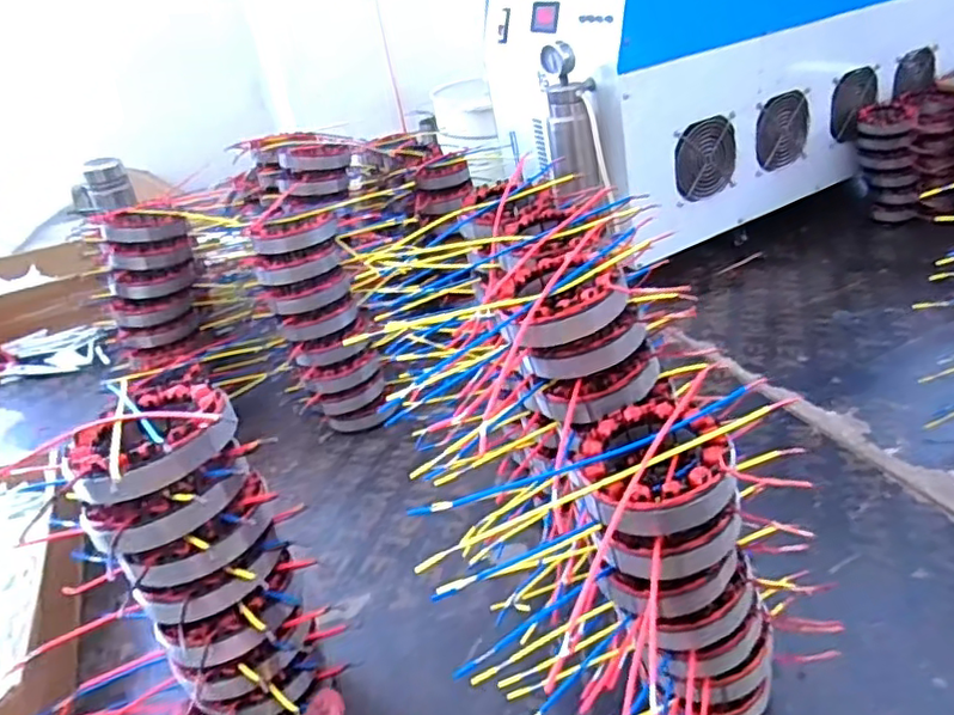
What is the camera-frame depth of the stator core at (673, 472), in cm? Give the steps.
Edge pixels: (580, 475), (734, 475)
Actual span across the view ≈ 8.7 cm
Apparent span = 734 - 580 = 154 px
Focal length ≈ 690 px
Distance from the camera = focal length × actual span / apparent span = 690 × 8.7 / 154 = 39.0 cm
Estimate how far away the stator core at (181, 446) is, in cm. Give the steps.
Edge pixels: (71, 487), (228, 396)
Actual span across the view ≈ 10.4 cm
Apparent span = √((228 - 71)² + (487 - 396)²) = 181 px
Distance from the camera = focal length × actual span / apparent span = 690 × 10.4 / 181 = 39.6 cm
